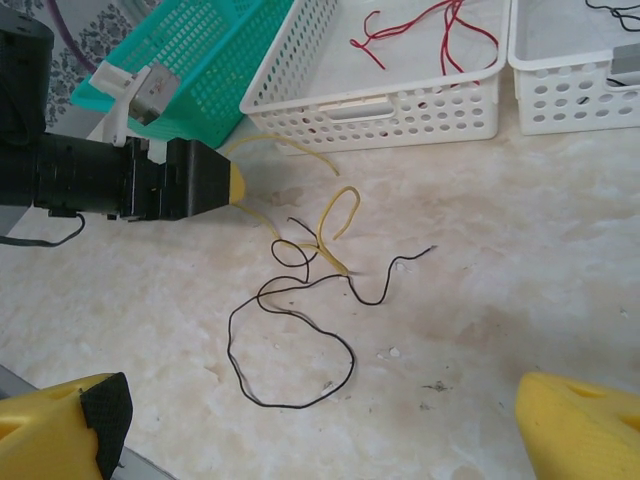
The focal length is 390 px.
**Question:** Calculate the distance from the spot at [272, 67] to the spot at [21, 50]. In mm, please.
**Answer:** roughly 270 mm

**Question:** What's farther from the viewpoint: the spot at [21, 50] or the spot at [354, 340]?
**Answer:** The spot at [354, 340] is deeper.

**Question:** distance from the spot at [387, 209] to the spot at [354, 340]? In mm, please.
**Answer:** ~128 mm

